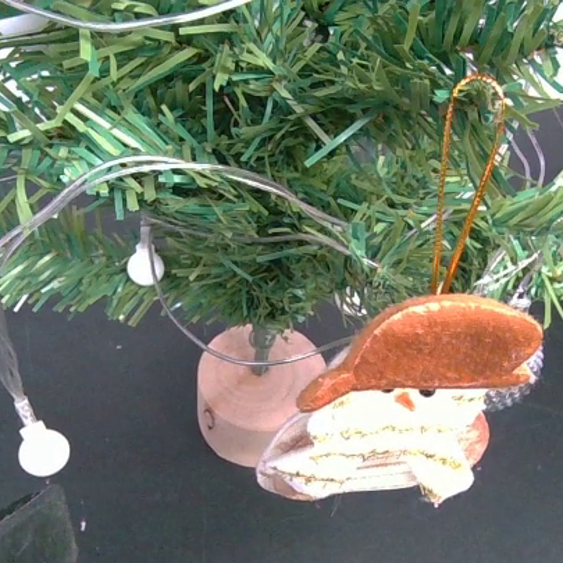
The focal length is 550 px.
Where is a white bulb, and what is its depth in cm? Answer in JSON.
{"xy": [45, 451], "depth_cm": 17.7}
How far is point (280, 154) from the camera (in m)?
0.154
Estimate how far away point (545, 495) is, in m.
0.376
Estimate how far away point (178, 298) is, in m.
0.243
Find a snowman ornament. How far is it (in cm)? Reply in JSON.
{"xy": [391, 417], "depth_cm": 15.0}
